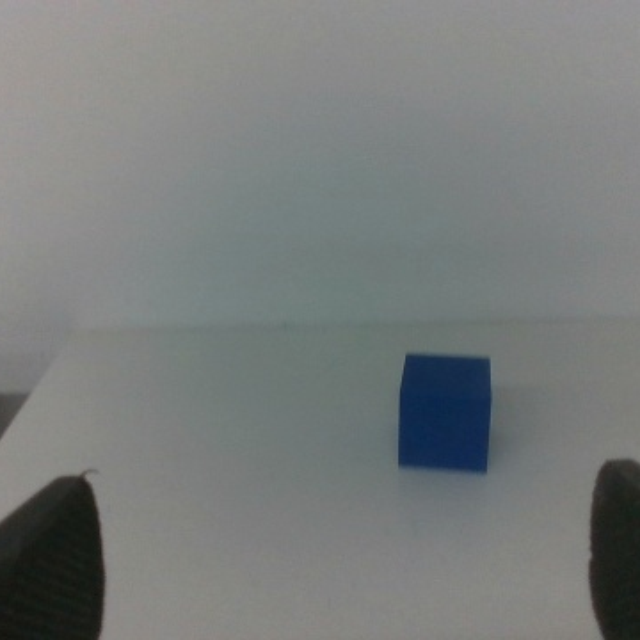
**Tell me the width of the blue cube in the real world.**
5.1 cm

**distance camera the blue cube**
44.8 cm

